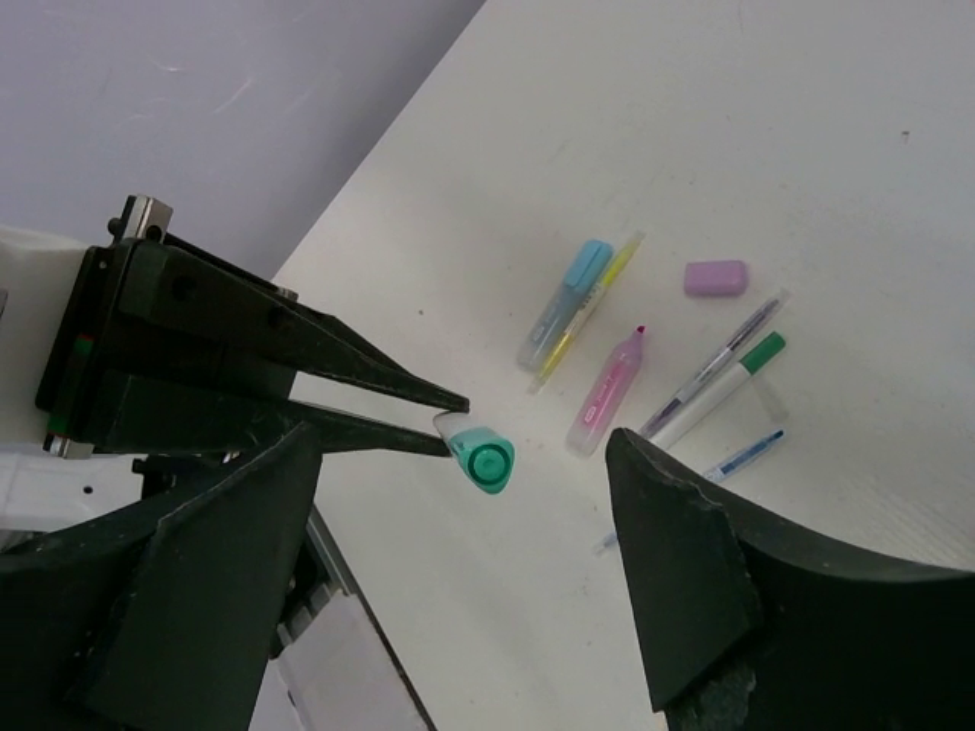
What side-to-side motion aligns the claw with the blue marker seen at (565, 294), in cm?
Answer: right: 6.8
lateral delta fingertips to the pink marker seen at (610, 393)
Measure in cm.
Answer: right: 9.4
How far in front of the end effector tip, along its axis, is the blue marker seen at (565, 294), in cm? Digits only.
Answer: 27.9
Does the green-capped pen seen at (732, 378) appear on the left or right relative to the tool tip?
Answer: right
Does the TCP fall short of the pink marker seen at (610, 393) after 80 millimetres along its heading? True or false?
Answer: True.
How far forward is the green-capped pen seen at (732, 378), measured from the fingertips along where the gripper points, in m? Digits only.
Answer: 0.171
